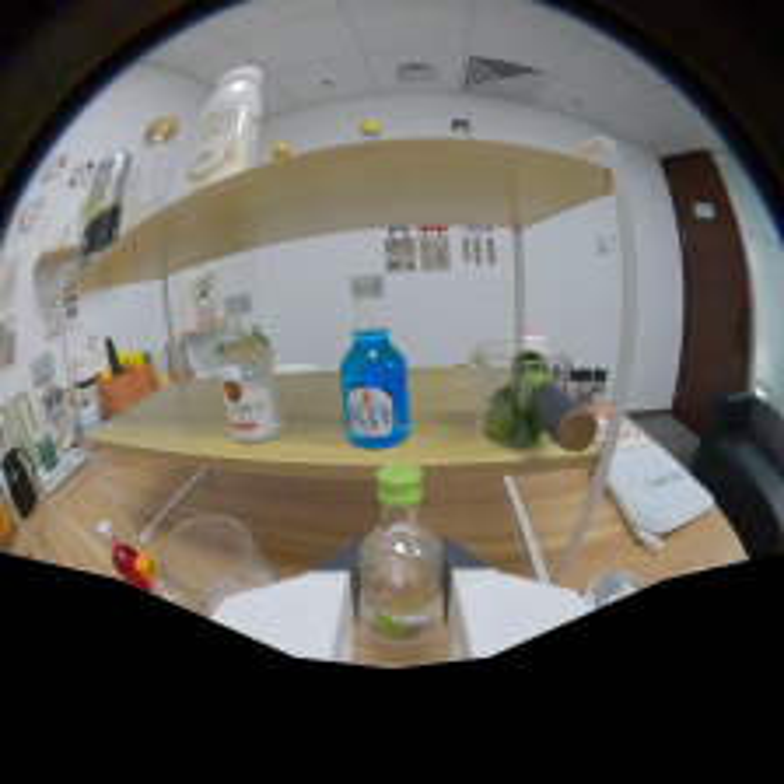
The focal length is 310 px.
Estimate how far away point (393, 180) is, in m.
0.146
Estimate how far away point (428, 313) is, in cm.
190.3
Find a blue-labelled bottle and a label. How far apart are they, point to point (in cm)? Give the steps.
Blue-labelled bottle: pixel (372, 376), depth ≈ 16.4 cm
Label: pixel (372, 411), depth ≈ 16.9 cm
Offset in the image plane ≈ 1.9 cm
Depth offset = 16.9 - 16.4 = 0.5 cm
Distance = √(offset in the image plane² + depth offset²) = √(1.9² + 0.5²) = 2.0 cm
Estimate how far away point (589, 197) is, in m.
0.130
